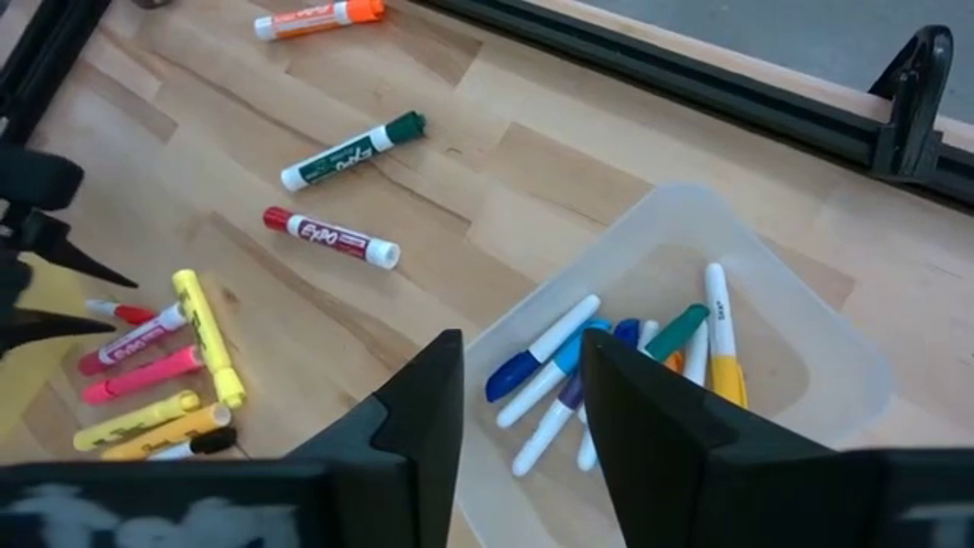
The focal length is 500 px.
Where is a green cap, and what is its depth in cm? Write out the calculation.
Position in the image: (404, 130)
Edge pixels: (388, 137), (425, 119)
Size in pixels = sqrt((425 - 388)^2 + (137 - 119)^2) = 41 px
Physical size: about 2.9 cm
Distance from the camera = focal length * physical size / size in pixels = 500 * 2.9 / 41 = 35.4 cm
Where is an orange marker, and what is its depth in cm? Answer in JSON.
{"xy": [285, 25], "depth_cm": 41.5}
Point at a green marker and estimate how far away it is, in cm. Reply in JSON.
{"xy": [306, 174], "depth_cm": 37.2}
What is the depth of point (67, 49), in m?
0.53
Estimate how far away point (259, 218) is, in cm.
40.1
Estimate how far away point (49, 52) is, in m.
0.53
